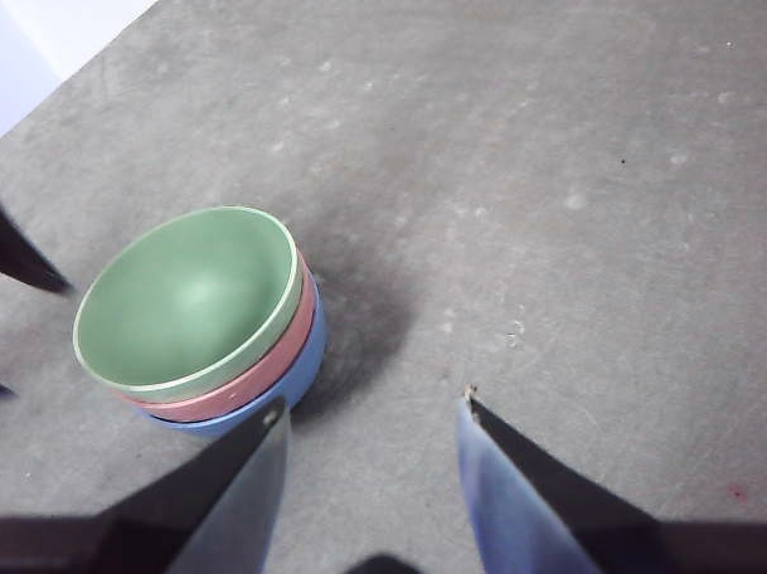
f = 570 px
Do I correct left or right to get aligned with the green bowl near (187, 298)? Tell me briefly. Hmm, left.
